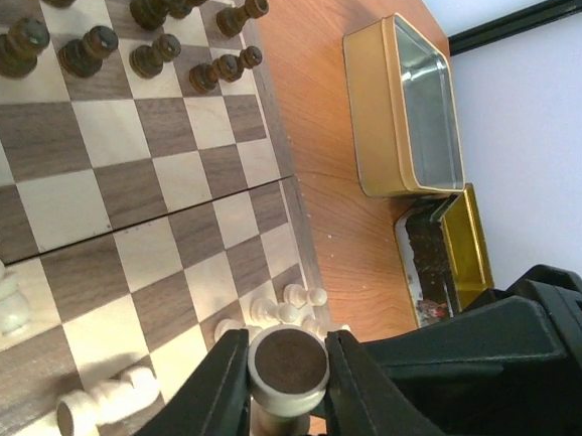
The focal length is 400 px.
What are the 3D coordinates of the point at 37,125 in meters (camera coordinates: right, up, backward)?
(-0.101, 0.037, -0.153)

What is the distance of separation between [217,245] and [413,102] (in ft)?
1.411

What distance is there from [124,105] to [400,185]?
278 mm

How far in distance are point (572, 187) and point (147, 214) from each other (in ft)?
2.345

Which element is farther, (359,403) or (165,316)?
(165,316)

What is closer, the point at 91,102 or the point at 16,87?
the point at 16,87

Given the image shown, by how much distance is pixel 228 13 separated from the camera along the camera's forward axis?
23.6cm

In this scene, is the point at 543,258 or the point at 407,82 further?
the point at 543,258

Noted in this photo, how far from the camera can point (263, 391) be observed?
0.256 feet

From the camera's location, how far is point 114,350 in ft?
0.551

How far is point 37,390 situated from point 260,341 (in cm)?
11.1

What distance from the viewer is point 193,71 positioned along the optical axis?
21.5 centimetres

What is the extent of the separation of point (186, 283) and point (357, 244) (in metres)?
0.228

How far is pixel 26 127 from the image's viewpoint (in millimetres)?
150

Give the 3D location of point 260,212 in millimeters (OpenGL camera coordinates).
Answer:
(-20, 3, -250)

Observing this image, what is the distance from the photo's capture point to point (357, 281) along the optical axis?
38.8 centimetres

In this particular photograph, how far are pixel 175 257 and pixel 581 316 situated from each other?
165mm

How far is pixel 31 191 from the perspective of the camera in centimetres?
14.9

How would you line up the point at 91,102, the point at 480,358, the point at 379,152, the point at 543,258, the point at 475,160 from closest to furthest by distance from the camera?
1. the point at 480,358
2. the point at 91,102
3. the point at 379,152
4. the point at 543,258
5. the point at 475,160

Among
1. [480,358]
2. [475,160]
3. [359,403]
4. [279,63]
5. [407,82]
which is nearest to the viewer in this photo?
[359,403]

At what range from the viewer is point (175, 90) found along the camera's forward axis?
20.9cm

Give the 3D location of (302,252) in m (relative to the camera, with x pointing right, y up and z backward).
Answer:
(0.008, -0.024, -0.281)

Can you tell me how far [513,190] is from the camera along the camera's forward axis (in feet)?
2.333
